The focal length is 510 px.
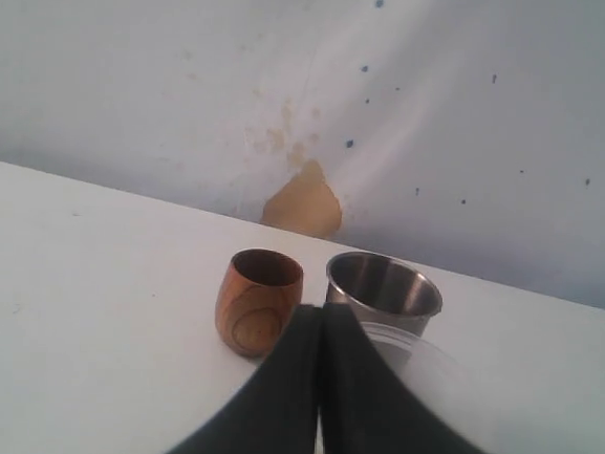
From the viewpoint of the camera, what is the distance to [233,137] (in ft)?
2.284

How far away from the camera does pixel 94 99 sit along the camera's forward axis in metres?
0.681

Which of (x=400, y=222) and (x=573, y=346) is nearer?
(x=573, y=346)

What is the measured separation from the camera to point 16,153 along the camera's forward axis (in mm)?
716

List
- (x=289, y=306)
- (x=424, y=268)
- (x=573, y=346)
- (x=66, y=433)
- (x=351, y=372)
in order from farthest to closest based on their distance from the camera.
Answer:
1. (x=424, y=268)
2. (x=573, y=346)
3. (x=289, y=306)
4. (x=66, y=433)
5. (x=351, y=372)

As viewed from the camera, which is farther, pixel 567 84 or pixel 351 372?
pixel 567 84

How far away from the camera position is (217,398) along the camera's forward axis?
0.403 metres

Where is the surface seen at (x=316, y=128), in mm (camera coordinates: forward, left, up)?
(688, -18, 133)

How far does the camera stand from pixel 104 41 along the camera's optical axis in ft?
2.134

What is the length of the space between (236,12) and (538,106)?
40.9 centimetres

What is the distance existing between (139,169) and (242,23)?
9.62 inches

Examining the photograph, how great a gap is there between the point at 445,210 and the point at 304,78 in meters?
0.272

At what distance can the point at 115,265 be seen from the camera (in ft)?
1.754

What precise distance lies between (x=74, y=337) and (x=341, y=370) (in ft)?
1.291

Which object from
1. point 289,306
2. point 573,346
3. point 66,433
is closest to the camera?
point 66,433

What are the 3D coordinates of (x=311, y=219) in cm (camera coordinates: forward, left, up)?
(74.0, -1.4, 1.1)

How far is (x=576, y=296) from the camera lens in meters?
0.784

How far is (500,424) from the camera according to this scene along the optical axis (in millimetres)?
457

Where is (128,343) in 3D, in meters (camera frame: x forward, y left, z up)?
(0.435, 0.142, -0.094)

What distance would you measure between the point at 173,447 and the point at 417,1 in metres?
0.548

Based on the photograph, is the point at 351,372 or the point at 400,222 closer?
the point at 351,372

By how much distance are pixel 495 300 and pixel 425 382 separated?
0.424 meters

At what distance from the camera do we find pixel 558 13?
0.623 m
